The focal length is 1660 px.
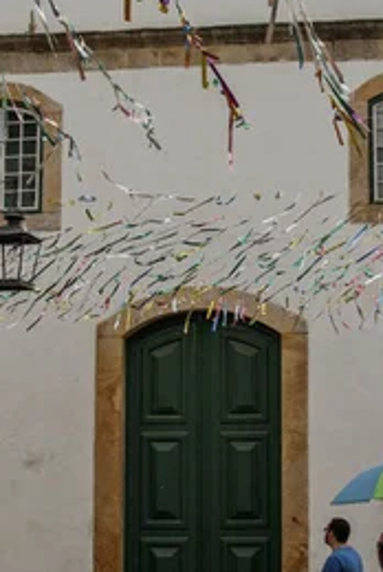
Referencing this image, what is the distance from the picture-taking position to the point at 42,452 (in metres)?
14.2

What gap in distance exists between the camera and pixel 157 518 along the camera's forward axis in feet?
46.6

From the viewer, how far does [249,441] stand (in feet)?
46.4

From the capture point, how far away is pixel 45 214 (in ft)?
47.6

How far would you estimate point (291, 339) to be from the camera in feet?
46.0

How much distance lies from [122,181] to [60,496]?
272 centimetres

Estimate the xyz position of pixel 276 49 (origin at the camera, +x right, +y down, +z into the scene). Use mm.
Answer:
(735, -2048, 14316)

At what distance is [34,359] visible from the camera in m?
14.3

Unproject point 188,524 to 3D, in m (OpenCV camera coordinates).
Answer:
(-0.03, 2.00, 14.16)

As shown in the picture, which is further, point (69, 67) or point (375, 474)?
point (69, 67)

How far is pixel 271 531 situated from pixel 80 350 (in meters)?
2.21

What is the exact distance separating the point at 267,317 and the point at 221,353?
0.56 m

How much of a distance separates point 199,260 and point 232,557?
2.49 m

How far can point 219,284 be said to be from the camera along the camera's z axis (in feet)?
46.6

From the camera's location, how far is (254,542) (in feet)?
46.1

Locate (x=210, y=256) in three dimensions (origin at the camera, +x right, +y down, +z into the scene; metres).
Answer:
(0.16, -0.25, 14.19)

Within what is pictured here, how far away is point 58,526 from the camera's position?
14149mm

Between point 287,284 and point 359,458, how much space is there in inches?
61.4

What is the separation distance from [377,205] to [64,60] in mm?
3078
